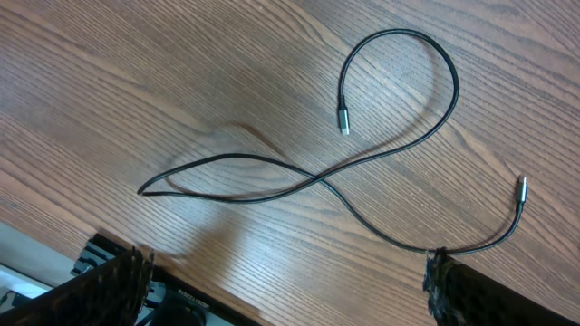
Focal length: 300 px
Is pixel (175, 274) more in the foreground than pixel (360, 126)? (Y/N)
N

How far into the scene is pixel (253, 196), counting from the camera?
0.366 m

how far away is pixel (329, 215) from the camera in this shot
0.370 m

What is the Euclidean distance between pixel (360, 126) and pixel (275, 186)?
0.123 m

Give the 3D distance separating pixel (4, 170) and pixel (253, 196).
0.315 m

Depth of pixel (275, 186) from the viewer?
0.361 m

